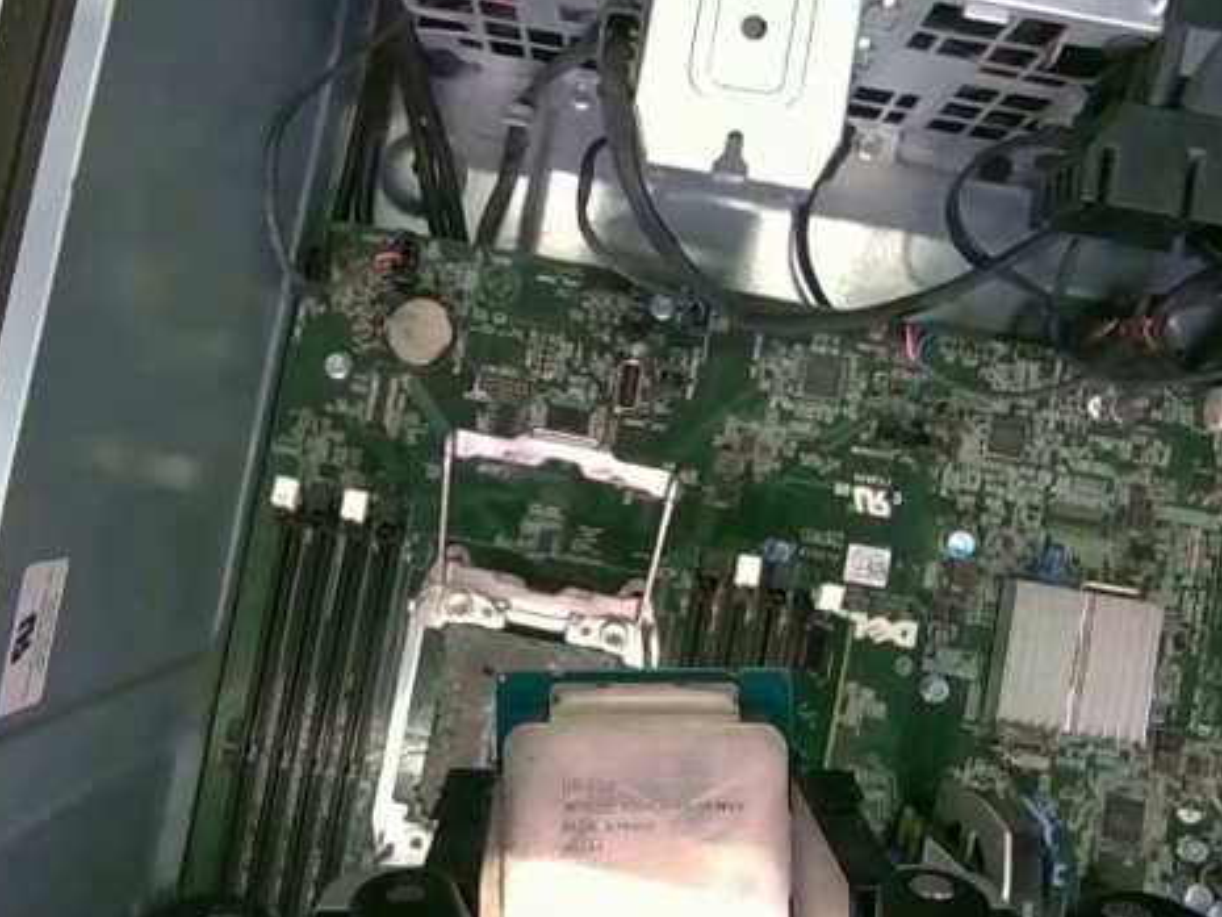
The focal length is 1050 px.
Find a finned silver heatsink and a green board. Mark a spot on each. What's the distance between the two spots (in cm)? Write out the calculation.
Finned silver heatsink: pixel (1078, 650), depth ≈ 30.1 cm
Green board: pixel (826, 458), depth ≈ 31.5 cm
Difference in the image plane ≈ 9.0 cm
Depth difference = 31.5 - 30.1 = 1.4 cm
Total distance = √(difference in the image plane² + depth difference²) = √(9.0² + 1.4²) = 9.1 cm
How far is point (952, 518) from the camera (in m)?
0.31
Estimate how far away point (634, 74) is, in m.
0.25
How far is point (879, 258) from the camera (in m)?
0.33
